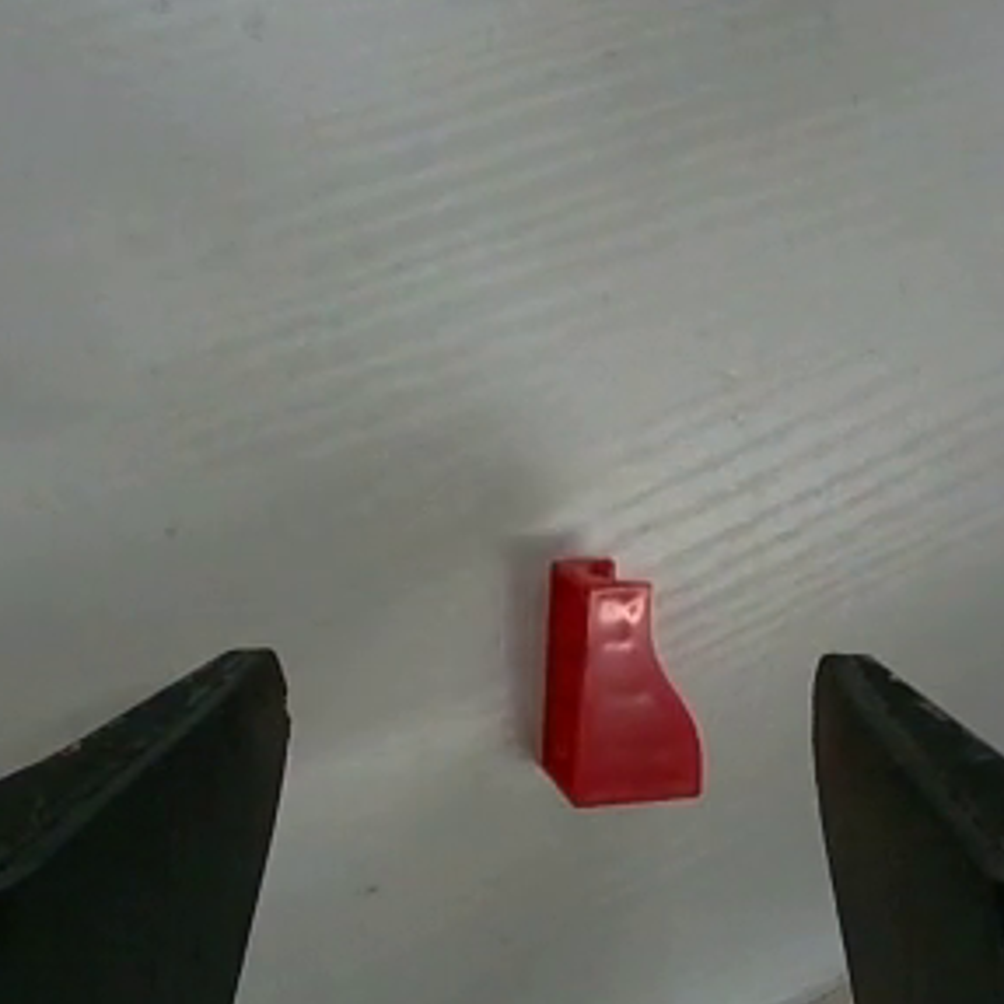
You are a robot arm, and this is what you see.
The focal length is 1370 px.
Query: Estimate the actual length of the small red sloped brick at x=620, y=690. Give it in centimetres. Round it.
Result: 3 centimeters
Query: For the small red sloped brick at x=620, y=690, is its width over 4.4 centimeters? (Y/N)
Result: N
Query: Estimate the distance between the camera and the small red sloped brick at x=620, y=690. Give it in centimetres. Round it.
Result: 19 centimeters
